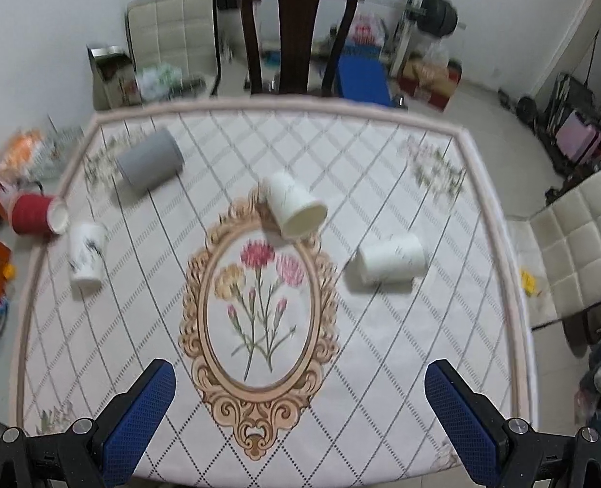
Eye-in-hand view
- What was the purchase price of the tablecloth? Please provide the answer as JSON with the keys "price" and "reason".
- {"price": null, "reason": "The purchase price cannot be determined from the photo."}
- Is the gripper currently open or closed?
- The gripper is open.
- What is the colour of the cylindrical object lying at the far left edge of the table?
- The cylindrical object at the far left edge of the table is red.
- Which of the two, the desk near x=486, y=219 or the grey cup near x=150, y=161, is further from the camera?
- The desk, I'd say.
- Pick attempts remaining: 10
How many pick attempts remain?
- There are 10 pick attempts remaining.
